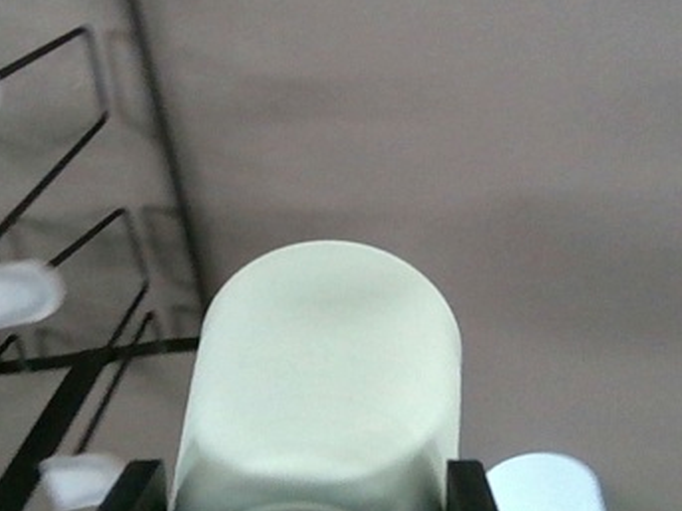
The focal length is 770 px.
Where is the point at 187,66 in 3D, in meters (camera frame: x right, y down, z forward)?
(-0.071, -0.087, 0.353)

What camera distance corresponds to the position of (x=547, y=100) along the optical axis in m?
0.357

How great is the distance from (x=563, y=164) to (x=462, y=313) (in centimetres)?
9.4

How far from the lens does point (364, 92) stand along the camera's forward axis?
0.357 meters

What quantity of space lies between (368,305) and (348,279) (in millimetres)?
12

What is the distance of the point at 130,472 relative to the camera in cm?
15.0

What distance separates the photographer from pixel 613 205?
0.380 meters

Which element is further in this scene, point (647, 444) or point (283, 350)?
point (647, 444)

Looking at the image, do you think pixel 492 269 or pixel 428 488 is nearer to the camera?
pixel 428 488

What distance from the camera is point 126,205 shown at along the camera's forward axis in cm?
38.5

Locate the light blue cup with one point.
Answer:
(557,510)

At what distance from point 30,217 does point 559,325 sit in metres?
0.281

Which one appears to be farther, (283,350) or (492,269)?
(492,269)

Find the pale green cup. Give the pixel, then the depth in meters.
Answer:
(319, 454), 0.144 meters

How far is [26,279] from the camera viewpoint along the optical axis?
23.4 centimetres

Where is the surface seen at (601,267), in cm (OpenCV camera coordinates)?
(13.4, 0.6, 39.5)

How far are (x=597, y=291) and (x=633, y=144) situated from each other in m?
0.081

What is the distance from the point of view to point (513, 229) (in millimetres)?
387

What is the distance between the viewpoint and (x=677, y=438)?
0.444 metres
